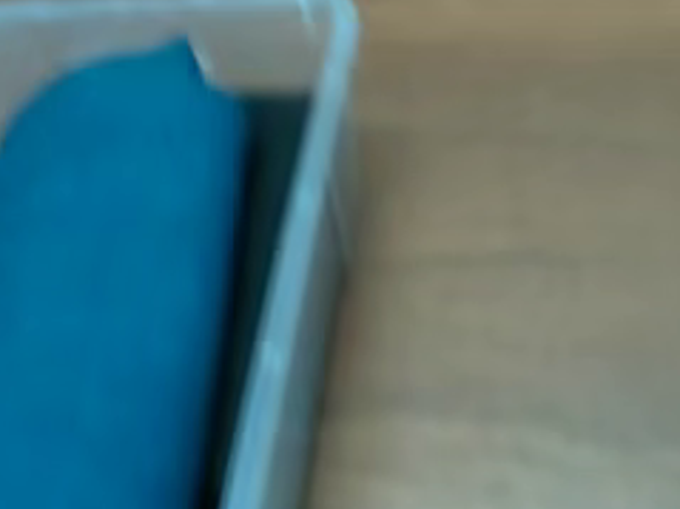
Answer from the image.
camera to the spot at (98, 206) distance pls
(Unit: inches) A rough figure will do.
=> It's about 17 in away.
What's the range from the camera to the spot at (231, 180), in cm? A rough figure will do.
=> About 44 cm.
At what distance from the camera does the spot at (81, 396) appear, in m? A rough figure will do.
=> Roughly 0.37 m from the viewpoint.
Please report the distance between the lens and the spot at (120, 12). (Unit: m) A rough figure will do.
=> It's roughly 0.53 m from the lens.
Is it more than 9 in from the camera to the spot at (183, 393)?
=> yes
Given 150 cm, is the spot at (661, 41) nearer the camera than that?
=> yes
